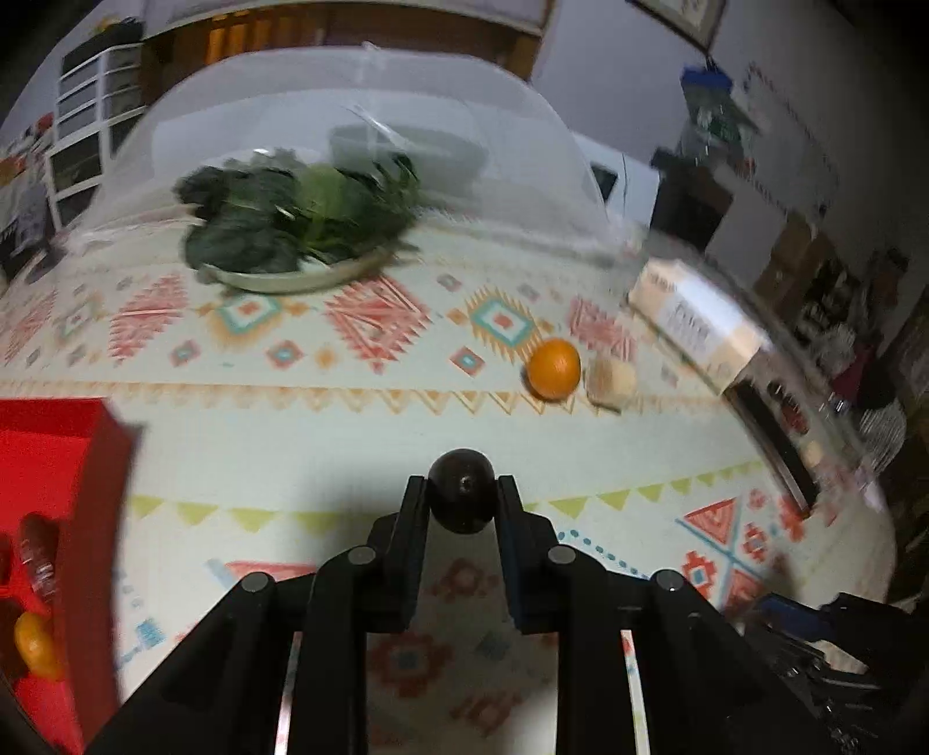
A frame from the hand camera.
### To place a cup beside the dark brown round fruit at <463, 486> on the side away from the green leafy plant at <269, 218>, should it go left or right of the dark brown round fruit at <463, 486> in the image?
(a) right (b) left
(a)

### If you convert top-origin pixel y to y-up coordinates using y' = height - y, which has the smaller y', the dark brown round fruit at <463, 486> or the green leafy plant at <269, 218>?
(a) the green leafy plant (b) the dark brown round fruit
(b)

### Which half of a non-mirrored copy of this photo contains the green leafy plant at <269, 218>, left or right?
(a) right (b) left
(b)

